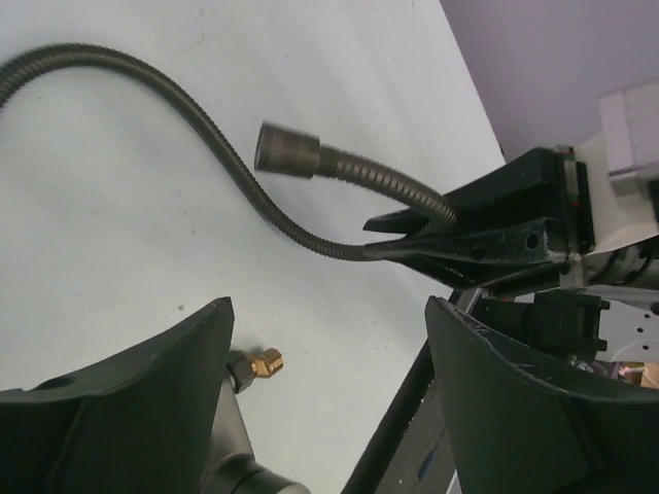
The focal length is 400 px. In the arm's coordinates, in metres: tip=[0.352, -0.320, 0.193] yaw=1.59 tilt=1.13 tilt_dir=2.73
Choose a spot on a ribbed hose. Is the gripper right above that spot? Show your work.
Ribbed hose: pixel (33, 64)
Going straight down, the gripper lands at: (164, 292)
Gap right in the picture ~ -0.082 m
Gap up in the picture ~ 0.137 m
Picture right, in the arm's axes = (cos(yaw), sin(yaw)) = (cos(1.59), sin(1.59)) = (-0.019, 1.000)
Picture up, in the arm's axes = (-sin(yaw), cos(yaw)) = (-1.000, -0.019)
Move = gap right * picture right + gap up * picture up = -0.082 * (-0.019, 1.000) + 0.137 * (-1.000, -0.019) = (-0.135, -0.085) m
Target = tip + move = (0.352, -0.320) + (-0.135, -0.085) = (0.217, -0.405) m
Length of the move = sqrt((-0.135)**2 + (-0.085)**2) = 0.160 m
Lined up (within 0.02 m)? 0.160 >= 0.02, so no
